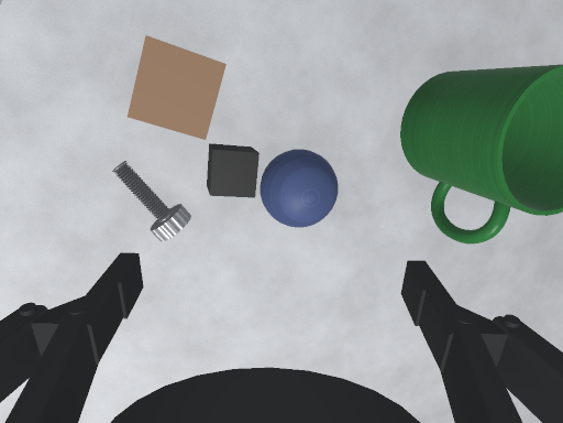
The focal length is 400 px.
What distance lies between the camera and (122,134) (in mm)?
281

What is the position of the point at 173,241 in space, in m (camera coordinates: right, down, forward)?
(-0.084, 0.023, 0.312)

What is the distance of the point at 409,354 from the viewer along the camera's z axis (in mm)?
404

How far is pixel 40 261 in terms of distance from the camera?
29.2cm

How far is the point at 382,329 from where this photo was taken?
0.386m

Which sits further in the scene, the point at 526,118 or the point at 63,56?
the point at 526,118

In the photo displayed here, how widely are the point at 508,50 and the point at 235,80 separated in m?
0.230

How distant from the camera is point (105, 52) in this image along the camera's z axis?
0.867 ft

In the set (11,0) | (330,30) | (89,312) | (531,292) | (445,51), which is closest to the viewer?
(89,312)

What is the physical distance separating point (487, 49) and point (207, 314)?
1.044 ft

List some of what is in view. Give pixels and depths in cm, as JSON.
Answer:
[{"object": "bolt", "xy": [164, 215], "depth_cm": 28.5}, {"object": "cube", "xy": [175, 88], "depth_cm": 23.7}, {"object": "ball", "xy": [298, 187], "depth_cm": 26.6}, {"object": "block", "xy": [232, 171], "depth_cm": 27.5}, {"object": "mug", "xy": [471, 139], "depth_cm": 25.2}]

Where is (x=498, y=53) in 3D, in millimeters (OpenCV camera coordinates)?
(180, -131, 334)

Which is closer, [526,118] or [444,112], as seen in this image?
[444,112]

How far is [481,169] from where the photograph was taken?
25.0 centimetres

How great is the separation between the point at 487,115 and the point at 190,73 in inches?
7.03

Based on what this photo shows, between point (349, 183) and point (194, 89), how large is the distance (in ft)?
0.497

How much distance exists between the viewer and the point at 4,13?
0.246 metres

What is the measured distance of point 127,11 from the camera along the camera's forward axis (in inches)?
10.27
